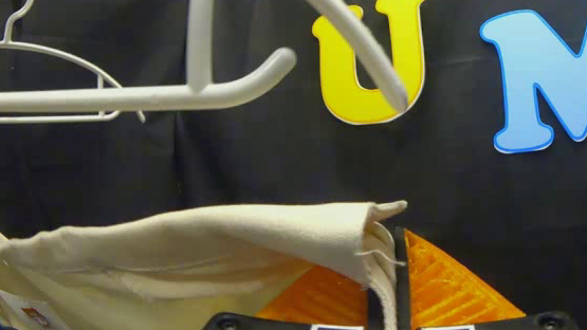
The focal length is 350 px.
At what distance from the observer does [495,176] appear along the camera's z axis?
530mm

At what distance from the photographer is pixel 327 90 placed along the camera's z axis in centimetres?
74.5

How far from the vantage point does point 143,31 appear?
3.325 ft

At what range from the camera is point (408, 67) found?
0.607 metres

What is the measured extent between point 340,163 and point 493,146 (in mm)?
324

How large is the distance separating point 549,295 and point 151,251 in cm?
67.5

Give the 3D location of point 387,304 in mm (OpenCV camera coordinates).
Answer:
(25, 51, 96)

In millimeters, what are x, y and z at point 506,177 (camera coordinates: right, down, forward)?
(367, 42, 518)

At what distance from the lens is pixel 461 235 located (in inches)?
22.94

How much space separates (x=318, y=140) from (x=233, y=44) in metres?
0.442

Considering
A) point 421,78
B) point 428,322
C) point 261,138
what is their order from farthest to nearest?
point 261,138 > point 421,78 > point 428,322

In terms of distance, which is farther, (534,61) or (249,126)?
(249,126)

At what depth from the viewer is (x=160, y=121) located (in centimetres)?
105.6

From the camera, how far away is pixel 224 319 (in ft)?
0.287

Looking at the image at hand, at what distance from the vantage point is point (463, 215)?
0.576m

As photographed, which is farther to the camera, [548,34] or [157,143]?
[157,143]

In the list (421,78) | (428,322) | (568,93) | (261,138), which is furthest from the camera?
(261,138)

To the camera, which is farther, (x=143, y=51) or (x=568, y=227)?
(x=143, y=51)

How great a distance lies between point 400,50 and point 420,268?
0.610 metres

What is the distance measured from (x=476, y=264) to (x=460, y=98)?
14.68 inches

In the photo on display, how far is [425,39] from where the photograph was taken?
58.0 cm

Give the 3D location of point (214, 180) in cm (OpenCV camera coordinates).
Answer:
(-23.0, 5.8, 96.7)

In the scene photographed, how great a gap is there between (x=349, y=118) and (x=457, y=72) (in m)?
0.255
